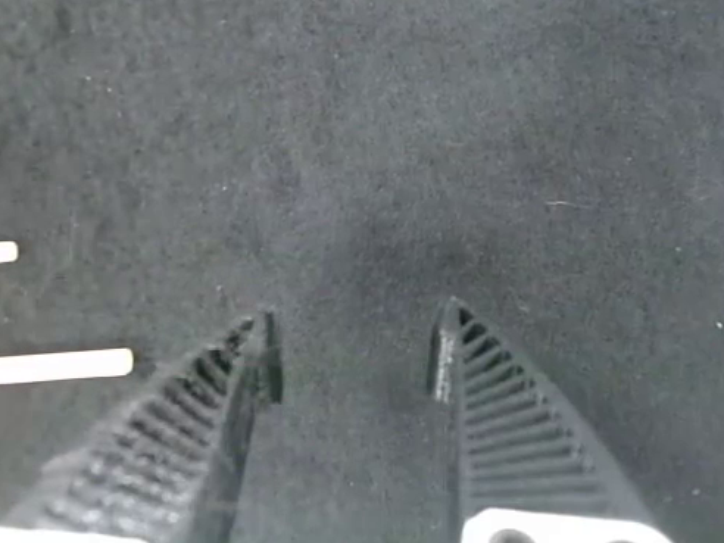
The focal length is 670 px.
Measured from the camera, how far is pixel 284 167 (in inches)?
6.26

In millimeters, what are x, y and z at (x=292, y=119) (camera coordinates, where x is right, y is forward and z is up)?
(-17, 160, 37)

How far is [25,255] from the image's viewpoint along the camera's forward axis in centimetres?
15.4

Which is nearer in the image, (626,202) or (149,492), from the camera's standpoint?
(149,492)

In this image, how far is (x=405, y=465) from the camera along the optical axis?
0.520 ft

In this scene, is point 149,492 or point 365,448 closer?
point 149,492

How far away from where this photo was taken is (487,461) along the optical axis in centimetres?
9.8

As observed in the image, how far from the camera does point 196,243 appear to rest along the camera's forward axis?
0.16 m

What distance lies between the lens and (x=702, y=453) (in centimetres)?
16.3

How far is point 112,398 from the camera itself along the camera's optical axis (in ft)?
0.51

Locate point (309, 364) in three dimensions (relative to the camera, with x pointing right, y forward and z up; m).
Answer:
(-0.012, 0.158, -0.022)

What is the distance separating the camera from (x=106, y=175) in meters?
0.16

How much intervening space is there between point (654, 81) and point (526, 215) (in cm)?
4.6

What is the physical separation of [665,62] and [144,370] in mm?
145

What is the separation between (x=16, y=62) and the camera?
156 millimetres

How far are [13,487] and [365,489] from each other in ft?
0.27

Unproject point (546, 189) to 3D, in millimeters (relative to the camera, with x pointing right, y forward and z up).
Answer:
(44, 163, 20)

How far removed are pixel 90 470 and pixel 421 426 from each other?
9.1cm

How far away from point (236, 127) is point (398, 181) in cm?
4.1

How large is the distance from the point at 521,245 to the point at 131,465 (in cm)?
10.8
